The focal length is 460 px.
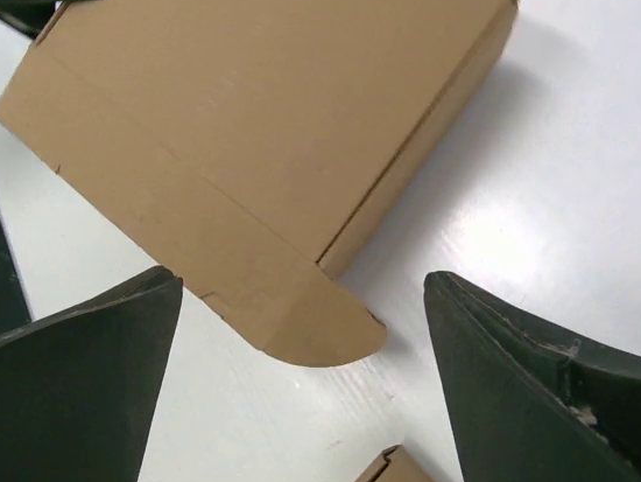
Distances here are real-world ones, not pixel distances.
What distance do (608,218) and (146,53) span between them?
0.301 m

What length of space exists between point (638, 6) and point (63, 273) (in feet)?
1.680

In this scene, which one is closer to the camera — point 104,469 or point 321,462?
point 104,469

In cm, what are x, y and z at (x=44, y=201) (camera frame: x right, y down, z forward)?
(-29.7, -4.3, 48.0)

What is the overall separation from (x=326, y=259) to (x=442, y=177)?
11.3 centimetres

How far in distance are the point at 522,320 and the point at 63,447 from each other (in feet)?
0.301

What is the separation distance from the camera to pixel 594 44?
283 mm

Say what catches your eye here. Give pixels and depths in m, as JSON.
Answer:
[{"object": "flat box", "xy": [387, 481], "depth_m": 0.260}]

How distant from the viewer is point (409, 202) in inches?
12.39

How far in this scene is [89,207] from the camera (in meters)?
0.449

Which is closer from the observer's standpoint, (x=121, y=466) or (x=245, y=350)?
(x=121, y=466)

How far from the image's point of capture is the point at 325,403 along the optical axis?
1.033 ft

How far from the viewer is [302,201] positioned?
250 millimetres

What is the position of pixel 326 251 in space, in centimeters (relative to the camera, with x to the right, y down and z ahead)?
(0.3, 0.5, 24.6)

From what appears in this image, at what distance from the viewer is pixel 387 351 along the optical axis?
0.996 ft

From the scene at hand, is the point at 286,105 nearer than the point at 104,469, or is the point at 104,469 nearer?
the point at 104,469

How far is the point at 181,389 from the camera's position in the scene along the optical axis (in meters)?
0.365

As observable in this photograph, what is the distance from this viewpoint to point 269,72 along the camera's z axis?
0.856 ft
